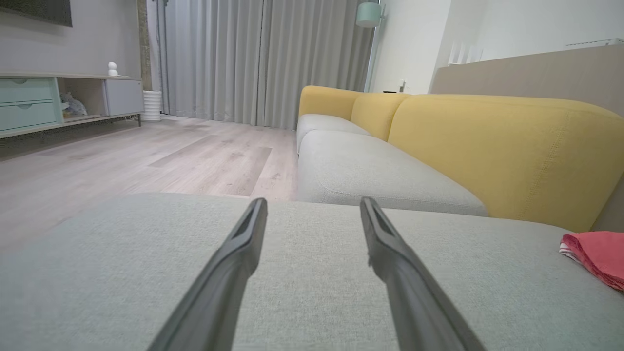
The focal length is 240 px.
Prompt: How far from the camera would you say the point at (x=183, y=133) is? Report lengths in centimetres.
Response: 245.2 cm

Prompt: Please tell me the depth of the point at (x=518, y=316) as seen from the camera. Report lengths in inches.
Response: 9.8 in

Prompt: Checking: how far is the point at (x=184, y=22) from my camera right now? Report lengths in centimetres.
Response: 306.7 cm

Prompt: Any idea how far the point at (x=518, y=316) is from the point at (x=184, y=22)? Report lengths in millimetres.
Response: 4106 mm

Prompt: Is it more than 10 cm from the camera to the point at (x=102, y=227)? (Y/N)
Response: Y

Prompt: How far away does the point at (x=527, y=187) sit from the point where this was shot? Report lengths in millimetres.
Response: 661 mm

